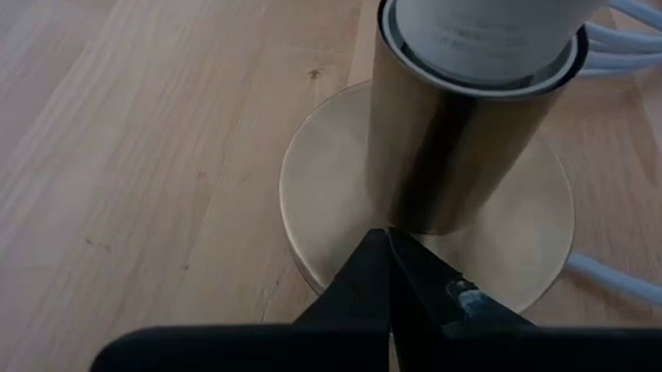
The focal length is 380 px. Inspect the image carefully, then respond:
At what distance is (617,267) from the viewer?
12.3 centimetres

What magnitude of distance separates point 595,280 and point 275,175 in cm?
11.7

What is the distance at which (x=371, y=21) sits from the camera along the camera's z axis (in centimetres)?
18.8

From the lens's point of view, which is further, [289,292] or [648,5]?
[648,5]

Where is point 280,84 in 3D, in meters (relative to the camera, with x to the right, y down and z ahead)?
(-0.022, -0.045, 0.169)

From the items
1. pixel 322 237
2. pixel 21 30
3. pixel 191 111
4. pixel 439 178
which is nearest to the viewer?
pixel 439 178

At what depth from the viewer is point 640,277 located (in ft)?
0.396

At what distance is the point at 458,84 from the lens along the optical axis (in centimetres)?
6.7

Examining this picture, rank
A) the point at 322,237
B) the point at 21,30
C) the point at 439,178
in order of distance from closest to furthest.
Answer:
the point at 439,178
the point at 322,237
the point at 21,30

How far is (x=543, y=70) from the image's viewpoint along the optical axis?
6.5cm

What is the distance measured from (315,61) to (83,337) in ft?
0.446

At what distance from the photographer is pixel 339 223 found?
116 millimetres

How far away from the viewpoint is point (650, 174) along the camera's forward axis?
0.460 feet

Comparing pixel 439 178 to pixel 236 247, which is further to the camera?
pixel 236 247

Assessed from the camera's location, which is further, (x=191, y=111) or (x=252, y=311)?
(x=191, y=111)

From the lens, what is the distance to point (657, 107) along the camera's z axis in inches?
6.18

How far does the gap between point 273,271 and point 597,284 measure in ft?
0.351

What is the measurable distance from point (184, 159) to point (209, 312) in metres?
0.061

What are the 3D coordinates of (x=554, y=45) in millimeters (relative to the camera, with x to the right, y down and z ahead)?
(36, -23, 59)

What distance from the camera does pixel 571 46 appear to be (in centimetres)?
6.7

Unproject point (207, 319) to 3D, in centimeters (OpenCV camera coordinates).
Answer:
(-3.8, 4.1, 12.1)

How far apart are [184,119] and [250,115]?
0.027 metres

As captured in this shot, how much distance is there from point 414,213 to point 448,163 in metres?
0.025
